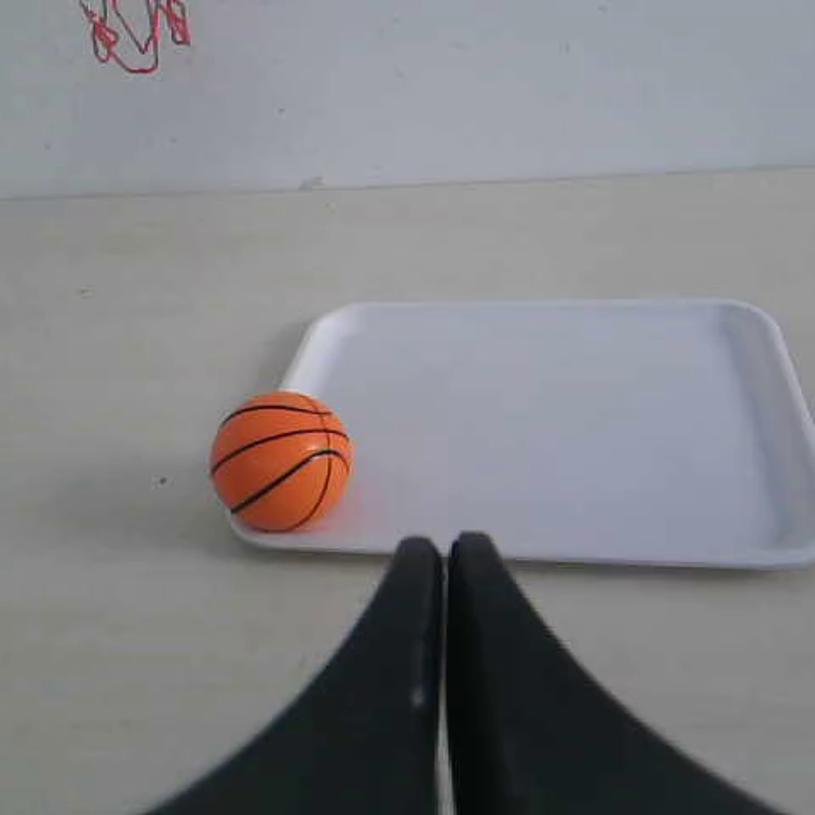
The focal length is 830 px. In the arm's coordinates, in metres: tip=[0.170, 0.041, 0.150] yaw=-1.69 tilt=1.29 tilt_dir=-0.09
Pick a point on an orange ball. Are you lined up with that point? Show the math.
Orange ball: pixel (281, 460)
Going straight down, the gripper lands: below the image
Gap right in the image ≈ -0.078 m
Gap up in the image ≈ 0.173 m
Image right, in the arm's axes = (cos(yaw), sin(yaw)) = (cos(-1.69), sin(-1.69)) = (-0.119, -0.993)
Image up, in the arm's axes = (-sin(yaw), cos(yaw)) = (0.993, -0.119)
Move = gap right × image right + gap up × image up = -0.078 × (-0.119, -0.993) + 0.173 × (0.993, -0.119) = (0.181, 0.057) m
New position = tip + move = (0.170, 0.041) + (0.181, 0.057) = (0.351, 0.098) m
Distance to move = √(0.181² + 0.057²) = 0.190 m
Lined up (within 0.02 m)? 0.190 ≥ 0.02, so no
